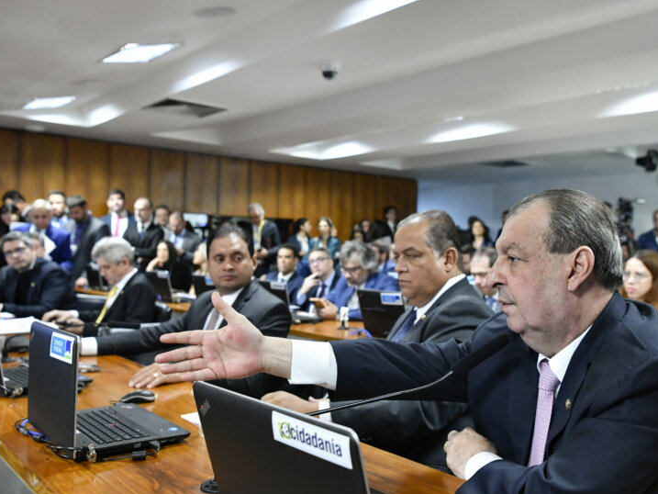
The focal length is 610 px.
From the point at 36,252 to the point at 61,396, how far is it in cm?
322

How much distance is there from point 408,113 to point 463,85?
1.32m

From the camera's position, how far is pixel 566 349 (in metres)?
1.25

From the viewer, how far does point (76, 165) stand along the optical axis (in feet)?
30.5

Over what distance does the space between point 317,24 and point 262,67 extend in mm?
1493

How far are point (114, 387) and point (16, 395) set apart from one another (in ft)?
1.03

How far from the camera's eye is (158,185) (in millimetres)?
10121

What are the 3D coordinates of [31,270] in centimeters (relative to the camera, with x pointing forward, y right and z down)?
(424, -204, 16)

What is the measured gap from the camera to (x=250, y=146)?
9.63 metres

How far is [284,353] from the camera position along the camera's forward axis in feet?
4.72

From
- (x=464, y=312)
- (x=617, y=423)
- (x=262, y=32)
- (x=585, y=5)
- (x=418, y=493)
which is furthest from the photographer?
(x=262, y=32)

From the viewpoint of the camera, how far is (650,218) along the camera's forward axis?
11445 mm

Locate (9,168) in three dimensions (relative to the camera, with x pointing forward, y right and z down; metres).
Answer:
(8.77, -4.52, -1.11)

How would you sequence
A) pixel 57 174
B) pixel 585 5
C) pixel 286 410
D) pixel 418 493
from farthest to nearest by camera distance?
pixel 57 174
pixel 585 5
pixel 418 493
pixel 286 410

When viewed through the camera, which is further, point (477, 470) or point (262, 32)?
point (262, 32)

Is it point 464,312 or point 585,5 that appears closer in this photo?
point 464,312

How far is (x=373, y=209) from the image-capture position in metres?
13.1

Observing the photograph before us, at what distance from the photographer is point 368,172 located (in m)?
12.8

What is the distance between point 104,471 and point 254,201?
32.6ft

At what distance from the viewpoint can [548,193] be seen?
49.9 inches

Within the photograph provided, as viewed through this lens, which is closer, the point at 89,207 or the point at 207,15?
the point at 207,15

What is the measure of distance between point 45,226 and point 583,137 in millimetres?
7081

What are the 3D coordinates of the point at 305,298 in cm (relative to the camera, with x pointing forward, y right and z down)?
(568, -22, 48)
